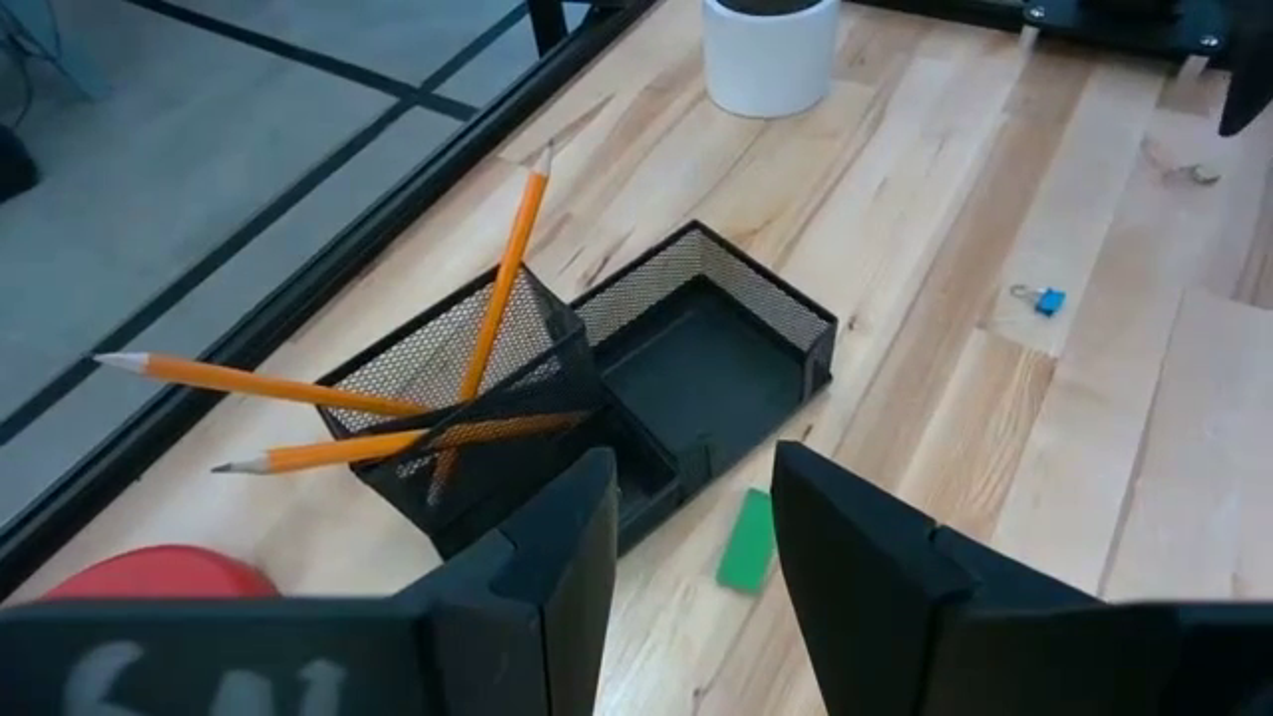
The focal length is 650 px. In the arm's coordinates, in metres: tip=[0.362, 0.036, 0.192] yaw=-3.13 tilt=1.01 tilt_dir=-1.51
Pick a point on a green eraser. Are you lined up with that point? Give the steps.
Green eraser: at (748, 549)
Where the gripper would land if lowered straight down: (701, 701)
Gap right in the image: about 0.025 m
Gap up in the image: about 0.061 m
Image right, in the arm's axes = (cos(yaw), sin(yaw)) = (cos(-3.13), sin(-3.13)) = (-1.000, -0.012)
Image up, in the arm's axes = (-sin(yaw), cos(yaw)) = (0.012, -1.000)
Move = gap right * image right + gap up * image up = 0.025 * (-1.000, -0.012) + 0.061 * (0.012, -1.000) = (-0.024, -0.061) m
Target = tip + move = (0.362, 0.036) + (-0.024, -0.061) = (0.338, -0.025) m
Distance to move = sqrt((-0.024)^2 + (-0.061)^2) = 0.066 m
Lined up (within 0.02 m)? 0.066 >= 0.02, so no
